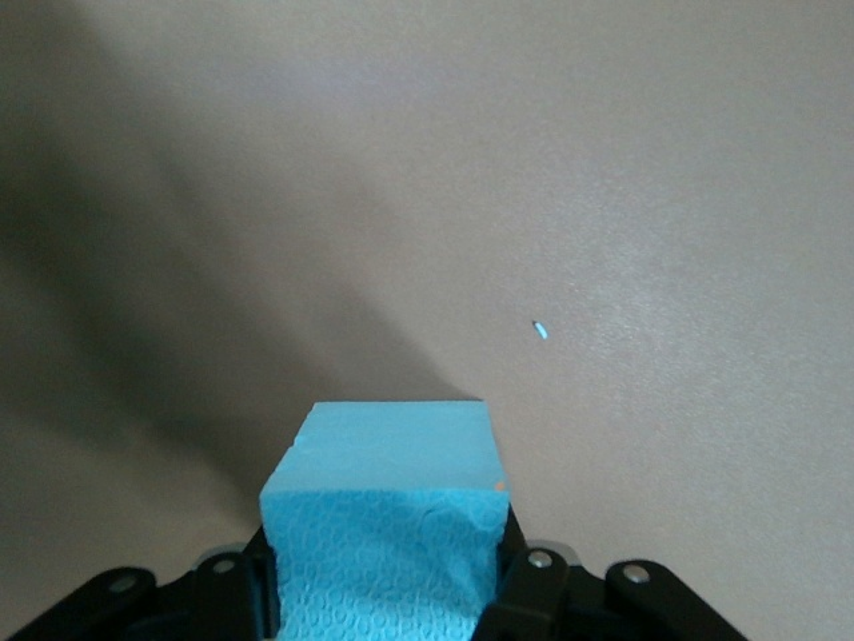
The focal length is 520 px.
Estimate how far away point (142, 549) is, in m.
0.182
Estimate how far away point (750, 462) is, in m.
0.180
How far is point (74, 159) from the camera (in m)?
0.162
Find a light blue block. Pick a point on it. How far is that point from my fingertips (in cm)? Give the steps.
Where the fingertips would meet: pixel (396, 510), depth ≈ 16.4 cm
Light blue block: pixel (387, 500), depth ≈ 12.1 cm
Ahead = object depth − fingertip depth = 12.1 − 16.4 = -4.3 cm
Right of the fingertips ≈ 0.1 cm
Down from the fingertips ≈ -1.8 cm
Distance = √(ahead² + right² + down²) = √((-4.3)² + 0.1² + (-1.8)²) = 4.7 cm
